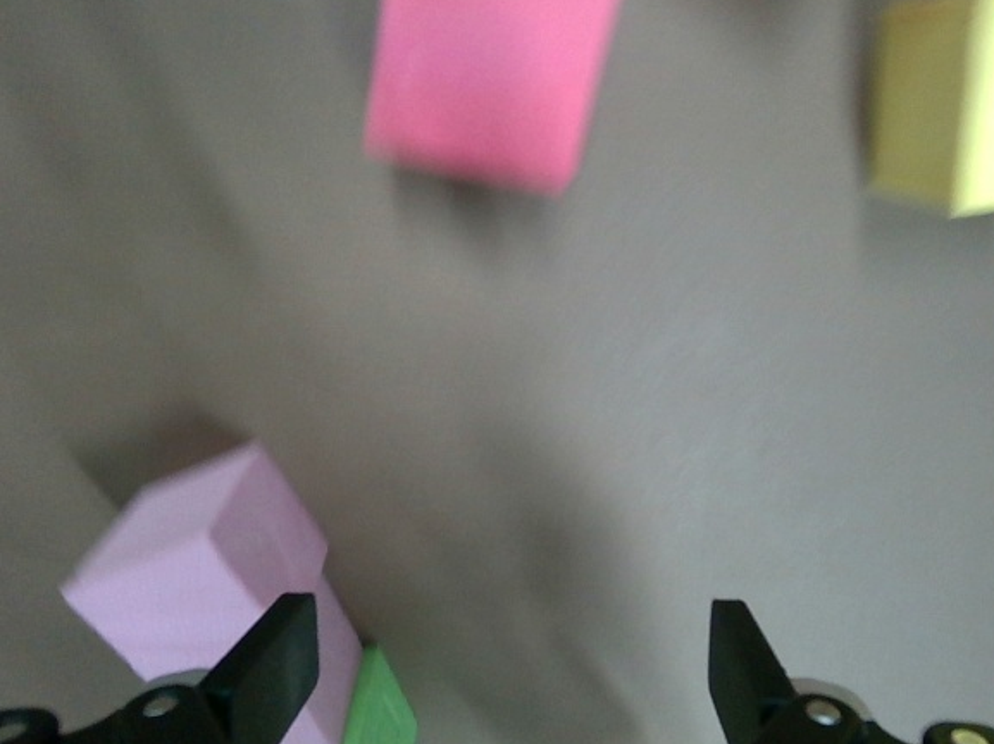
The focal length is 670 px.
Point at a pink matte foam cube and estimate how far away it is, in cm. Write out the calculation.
Location: (491, 47)
Opposite edges: (376, 49), (598, 78)
Span in the image = √((598 - 376)² + (78 - 49)²) = 224 px
Real span ≈ 6.2 cm
Distance from the camera = focal length · real span / span in the image = 670 · 6.2 / 224 = 18.5 cm
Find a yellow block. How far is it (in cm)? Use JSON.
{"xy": [989, 64], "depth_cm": 19.6}
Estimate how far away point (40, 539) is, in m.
0.300
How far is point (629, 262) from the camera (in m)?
0.272
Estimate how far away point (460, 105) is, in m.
0.188
